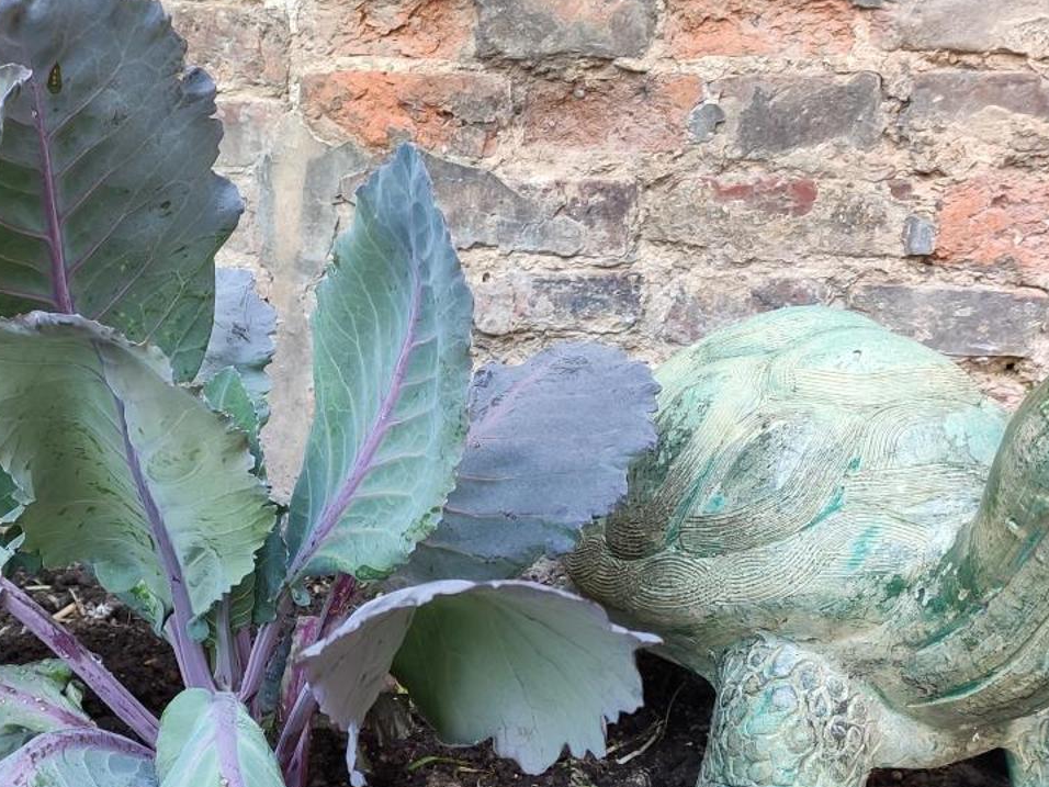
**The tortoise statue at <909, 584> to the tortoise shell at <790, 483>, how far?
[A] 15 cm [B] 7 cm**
[B] 7 cm

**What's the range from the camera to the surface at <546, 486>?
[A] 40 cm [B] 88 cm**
[B] 88 cm

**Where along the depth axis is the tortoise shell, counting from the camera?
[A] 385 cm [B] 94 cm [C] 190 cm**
[B] 94 cm

